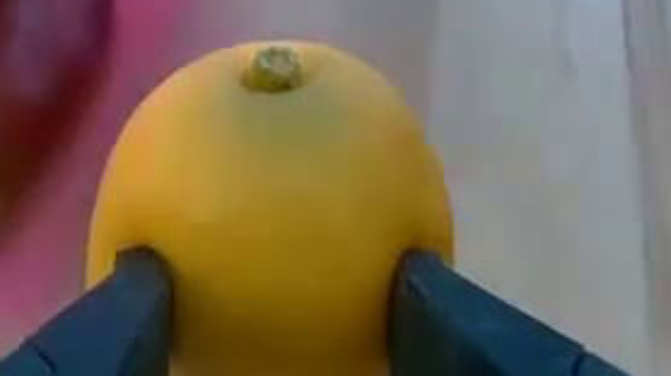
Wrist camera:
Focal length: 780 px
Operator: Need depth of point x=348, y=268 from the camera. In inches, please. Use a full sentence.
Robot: The z-distance from the camera to point x=348, y=268 is 4.0 inches.
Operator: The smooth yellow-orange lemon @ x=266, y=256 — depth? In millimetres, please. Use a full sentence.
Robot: The depth of the smooth yellow-orange lemon @ x=266, y=256 is 98 millimetres.
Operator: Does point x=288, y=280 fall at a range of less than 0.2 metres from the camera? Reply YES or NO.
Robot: YES.
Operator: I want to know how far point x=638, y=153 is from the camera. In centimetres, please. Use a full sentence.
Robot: Point x=638, y=153 lies at roughly 36.3 centimetres from the camera.
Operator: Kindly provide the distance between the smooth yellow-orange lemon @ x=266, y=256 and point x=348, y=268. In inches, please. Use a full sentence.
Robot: distance from the smooth yellow-orange lemon @ x=266, y=256 to point x=348, y=268 is roughly 0.4 inches
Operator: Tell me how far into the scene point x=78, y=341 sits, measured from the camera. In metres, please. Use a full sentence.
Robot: The distance between the lens and point x=78, y=341 is 0.075 metres.
